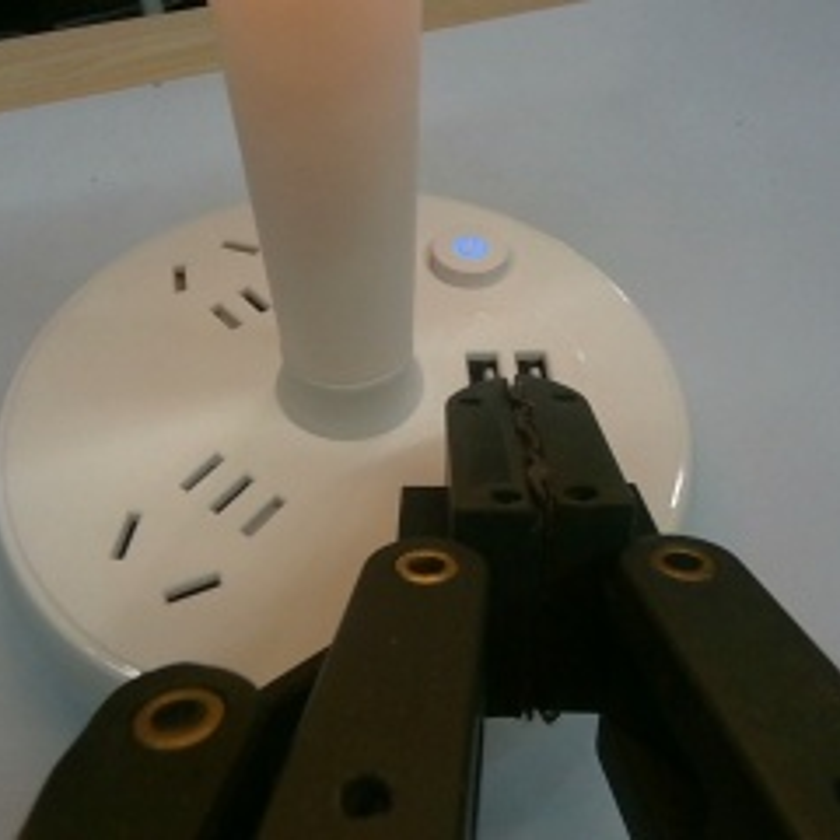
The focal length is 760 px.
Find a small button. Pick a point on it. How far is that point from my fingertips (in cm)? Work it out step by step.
Where the fingertips would meet: at (502, 470), depth ≈ 11.4 cm
Small button: at (467, 253), depth ≈ 14.6 cm
Ahead = object depth - fingertip depth = 14.6 - 11.4 = 3.2 cm
Right of the fingertips ≈ -0.4 cm
Down from the fingertips ≈ -3.9 cm
Straight-line distance = √(ahead² + right² + down²) = √(3.2² + (-0.4)² + (-3.9)²) = 5.1 cm
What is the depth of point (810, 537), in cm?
14.6
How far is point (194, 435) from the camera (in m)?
0.120
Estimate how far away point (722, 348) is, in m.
0.178
